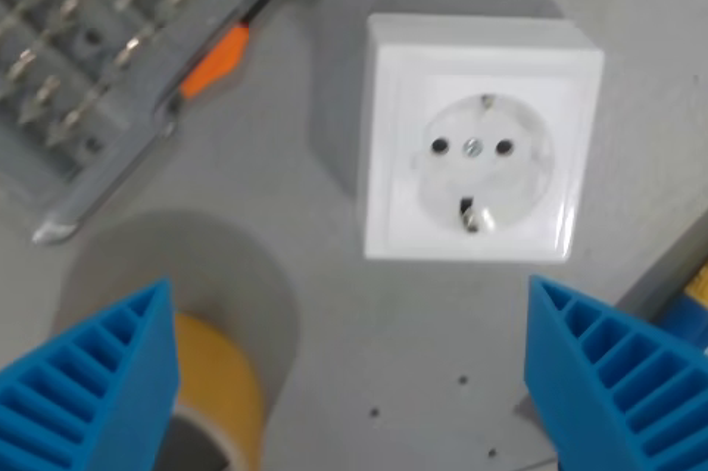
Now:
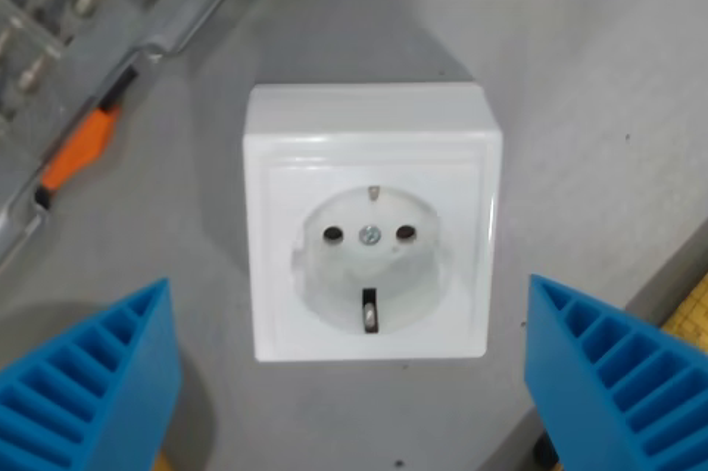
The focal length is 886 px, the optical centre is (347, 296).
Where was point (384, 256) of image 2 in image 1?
[484, 168]
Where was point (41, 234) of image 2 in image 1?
[165, 144]
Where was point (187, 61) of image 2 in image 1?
out of view
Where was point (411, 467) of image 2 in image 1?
[474, 384]
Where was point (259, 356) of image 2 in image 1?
[368, 253]
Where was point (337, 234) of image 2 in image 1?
[443, 146]
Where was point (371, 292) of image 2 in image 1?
[468, 201]
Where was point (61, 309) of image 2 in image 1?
[174, 216]
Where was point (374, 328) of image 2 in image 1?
[475, 230]
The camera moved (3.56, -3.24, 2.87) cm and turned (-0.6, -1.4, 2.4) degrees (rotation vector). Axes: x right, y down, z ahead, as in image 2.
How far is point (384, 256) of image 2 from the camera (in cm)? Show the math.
In image 1: (484, 168)
Lens distortion: small
Without the rotation = (484, 168) rotated by (0.6, 1.4, -2.4) degrees = (501, 152)
Parallax in x = 501 - 384 = 117 px
Pixels from centre = 501 - 347 = 154 px
Depth = (focal length * move right - pixels from centre * move ahead) / parallax = (886 * 3.56 - 154 * 2.87) / 117 = (3154.16 - 441.98) / 117 = 2712.18 / 117 = 23.2 cm
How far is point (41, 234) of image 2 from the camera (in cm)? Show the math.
In image 1: (165, 144)
Lens distortion: small
Without the rotation = (165, 144) rotated by (0.6, 1.4, -2.4) degrees = (181, 142)
Parallax in x = 181 - 41 = 140 px
Pixels from centre = 181 - 347 = -166 px
Depth = (focal length * move right - pixels from centre * move ahead) / parallax = (886 * 3.56 - (-166) * 2.87) / 140 = (3154.16 - (-476.42)) / 140 = 3630.58 / 140 = 25.9 cm
